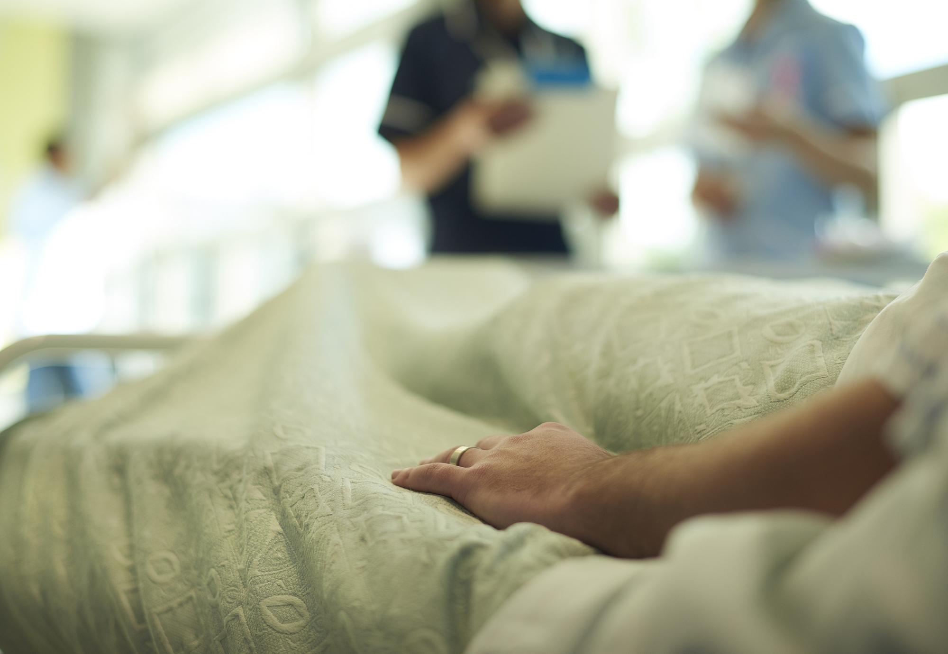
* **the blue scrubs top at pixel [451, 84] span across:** 0.50 meters.
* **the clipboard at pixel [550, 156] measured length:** 0.33 meters.
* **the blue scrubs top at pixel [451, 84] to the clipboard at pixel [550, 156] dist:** 0.32 meters.
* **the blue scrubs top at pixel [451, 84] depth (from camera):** 2.09 meters.
